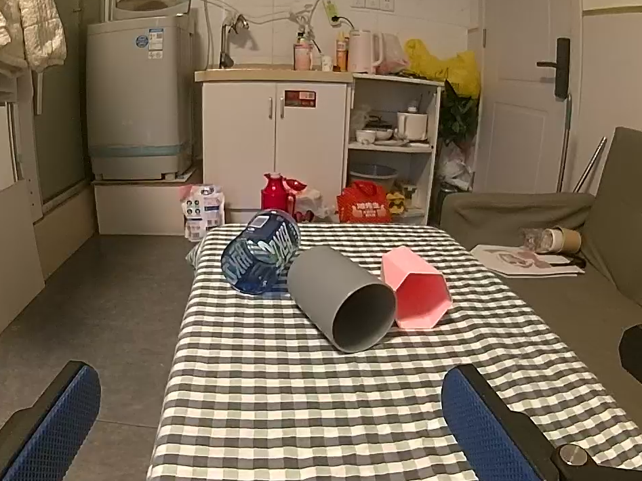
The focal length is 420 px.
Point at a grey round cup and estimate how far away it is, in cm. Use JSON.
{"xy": [339, 299], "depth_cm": 34.2}
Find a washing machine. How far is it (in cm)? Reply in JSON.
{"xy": [139, 57], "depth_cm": 169.9}
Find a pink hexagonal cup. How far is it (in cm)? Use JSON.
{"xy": [422, 293], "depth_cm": 39.6}
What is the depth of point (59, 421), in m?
0.08
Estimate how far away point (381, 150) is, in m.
2.01
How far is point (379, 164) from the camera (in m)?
2.13
